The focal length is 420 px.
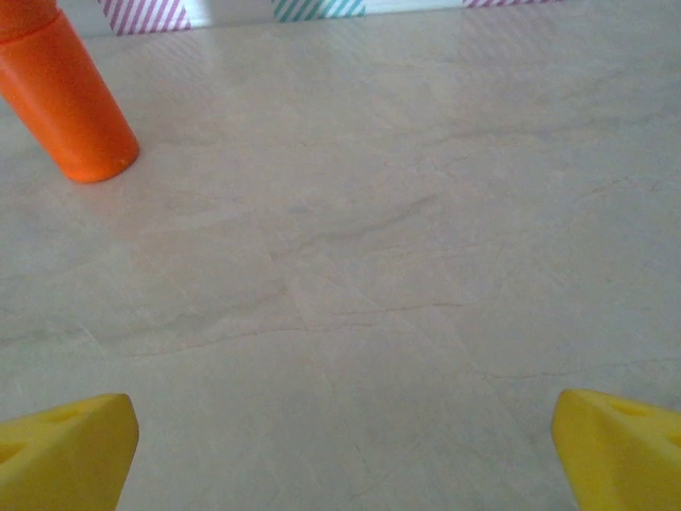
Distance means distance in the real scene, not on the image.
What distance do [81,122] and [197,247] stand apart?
10.5 centimetres

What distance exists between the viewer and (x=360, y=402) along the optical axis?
0.163m

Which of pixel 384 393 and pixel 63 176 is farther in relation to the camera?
pixel 63 176

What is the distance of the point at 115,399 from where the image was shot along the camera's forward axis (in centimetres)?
8.6

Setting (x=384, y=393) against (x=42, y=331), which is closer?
(x=384, y=393)

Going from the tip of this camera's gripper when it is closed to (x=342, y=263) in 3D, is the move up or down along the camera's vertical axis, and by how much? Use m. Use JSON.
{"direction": "up", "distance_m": 0.032}

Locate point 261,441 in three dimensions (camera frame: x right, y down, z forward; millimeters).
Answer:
(-28, 70, 158)

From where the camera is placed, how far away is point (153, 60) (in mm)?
381

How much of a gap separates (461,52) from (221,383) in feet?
0.982

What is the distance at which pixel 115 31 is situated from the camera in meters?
0.430

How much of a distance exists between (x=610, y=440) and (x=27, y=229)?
0.300m

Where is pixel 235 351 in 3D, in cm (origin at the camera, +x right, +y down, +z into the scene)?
(-4.4, 4.1, 18.3)

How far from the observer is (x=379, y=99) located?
11.64 inches

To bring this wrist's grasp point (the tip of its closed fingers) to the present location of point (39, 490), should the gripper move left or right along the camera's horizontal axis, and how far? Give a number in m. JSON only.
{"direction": "left", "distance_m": 0.048}

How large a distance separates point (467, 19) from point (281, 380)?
34.7 cm

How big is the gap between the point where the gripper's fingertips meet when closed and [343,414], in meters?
0.073

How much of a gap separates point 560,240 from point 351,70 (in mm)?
210

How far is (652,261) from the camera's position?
18.7cm

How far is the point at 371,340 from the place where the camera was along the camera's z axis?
0.588 ft

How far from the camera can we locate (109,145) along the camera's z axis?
0.260 metres

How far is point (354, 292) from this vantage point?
0.195m

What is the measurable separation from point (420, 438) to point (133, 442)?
99 millimetres

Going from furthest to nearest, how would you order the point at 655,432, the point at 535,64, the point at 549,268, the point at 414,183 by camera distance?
the point at 535,64 → the point at 414,183 → the point at 549,268 → the point at 655,432

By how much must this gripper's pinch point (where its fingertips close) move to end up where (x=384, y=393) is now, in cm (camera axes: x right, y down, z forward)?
(1.8, 1.8, 7.1)

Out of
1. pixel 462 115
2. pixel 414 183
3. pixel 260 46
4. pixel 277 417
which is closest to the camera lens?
pixel 277 417

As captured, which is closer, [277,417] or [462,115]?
[277,417]

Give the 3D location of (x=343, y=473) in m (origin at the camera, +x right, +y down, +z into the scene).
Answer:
(0.003, 0.077, 0.148)
